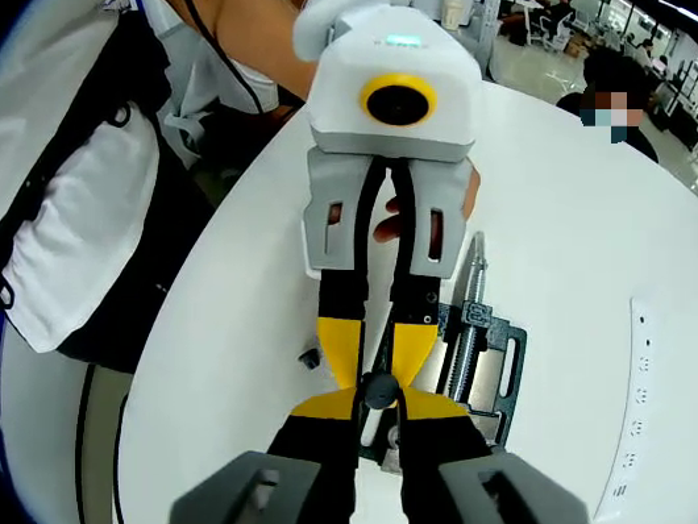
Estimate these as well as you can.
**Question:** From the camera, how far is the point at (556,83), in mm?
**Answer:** 1765 millimetres

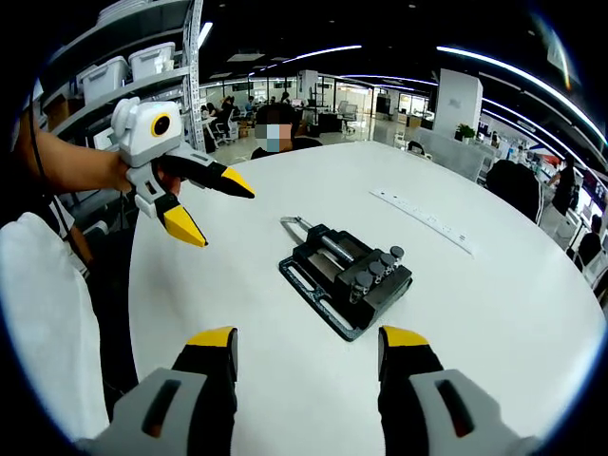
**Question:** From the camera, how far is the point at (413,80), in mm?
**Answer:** 3654 millimetres

